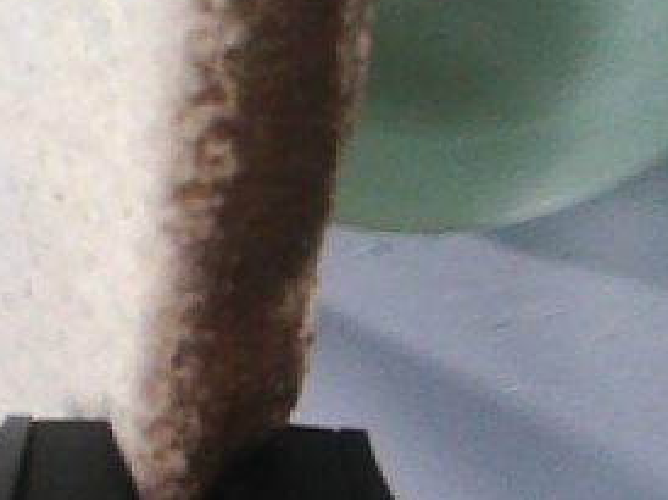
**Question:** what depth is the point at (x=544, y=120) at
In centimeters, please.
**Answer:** approx. 16.5 centimeters

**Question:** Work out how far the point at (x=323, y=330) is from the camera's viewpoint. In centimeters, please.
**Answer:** approx. 23.2 centimeters

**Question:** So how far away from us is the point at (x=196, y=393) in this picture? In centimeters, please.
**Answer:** approx. 9.7 centimeters

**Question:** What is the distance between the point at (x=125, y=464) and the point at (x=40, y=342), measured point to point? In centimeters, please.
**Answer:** approx. 3.9 centimeters

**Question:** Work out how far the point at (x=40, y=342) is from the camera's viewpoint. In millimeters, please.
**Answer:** approx. 138 millimeters

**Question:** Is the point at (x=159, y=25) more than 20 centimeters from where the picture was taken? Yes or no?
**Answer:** no

